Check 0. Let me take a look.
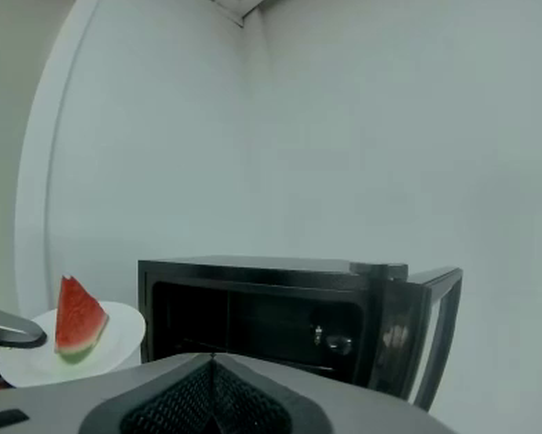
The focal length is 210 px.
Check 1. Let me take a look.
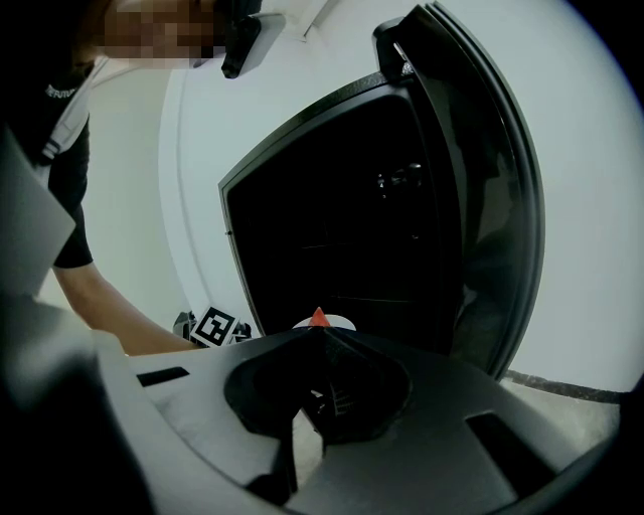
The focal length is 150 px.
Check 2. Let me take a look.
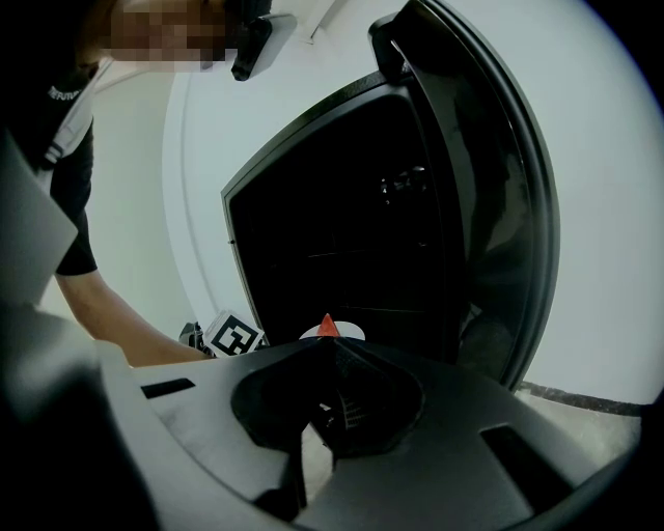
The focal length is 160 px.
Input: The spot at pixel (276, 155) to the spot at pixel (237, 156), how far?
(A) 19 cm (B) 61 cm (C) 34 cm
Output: (B)
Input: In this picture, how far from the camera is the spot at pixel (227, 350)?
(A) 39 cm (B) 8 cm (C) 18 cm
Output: (C)
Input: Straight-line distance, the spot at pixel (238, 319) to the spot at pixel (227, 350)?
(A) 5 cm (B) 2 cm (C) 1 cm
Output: (A)
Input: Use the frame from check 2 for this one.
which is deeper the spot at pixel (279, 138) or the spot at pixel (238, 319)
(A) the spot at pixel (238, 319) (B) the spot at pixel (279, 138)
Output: (A)
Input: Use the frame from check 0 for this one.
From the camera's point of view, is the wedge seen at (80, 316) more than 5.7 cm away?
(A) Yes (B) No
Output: (A)
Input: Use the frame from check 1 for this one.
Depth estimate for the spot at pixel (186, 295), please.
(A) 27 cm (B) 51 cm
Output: (B)
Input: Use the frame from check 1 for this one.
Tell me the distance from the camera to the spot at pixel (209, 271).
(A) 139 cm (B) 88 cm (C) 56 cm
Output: (C)
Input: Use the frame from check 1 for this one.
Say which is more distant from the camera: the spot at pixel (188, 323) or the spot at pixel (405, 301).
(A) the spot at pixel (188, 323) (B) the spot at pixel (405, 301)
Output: (A)
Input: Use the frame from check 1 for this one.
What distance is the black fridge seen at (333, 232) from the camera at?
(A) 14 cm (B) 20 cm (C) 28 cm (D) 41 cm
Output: (D)
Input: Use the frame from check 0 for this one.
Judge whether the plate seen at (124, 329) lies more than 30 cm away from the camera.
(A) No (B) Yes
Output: (A)
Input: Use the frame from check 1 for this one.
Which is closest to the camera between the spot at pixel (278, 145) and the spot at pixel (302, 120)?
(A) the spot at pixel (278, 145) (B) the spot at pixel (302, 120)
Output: (B)
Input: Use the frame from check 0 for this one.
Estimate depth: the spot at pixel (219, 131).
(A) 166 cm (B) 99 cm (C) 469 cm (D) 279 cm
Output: (B)
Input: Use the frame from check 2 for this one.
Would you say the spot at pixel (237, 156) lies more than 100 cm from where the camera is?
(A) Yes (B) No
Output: (B)
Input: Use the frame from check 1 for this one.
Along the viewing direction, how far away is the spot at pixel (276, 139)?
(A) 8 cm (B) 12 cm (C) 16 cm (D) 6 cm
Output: (C)
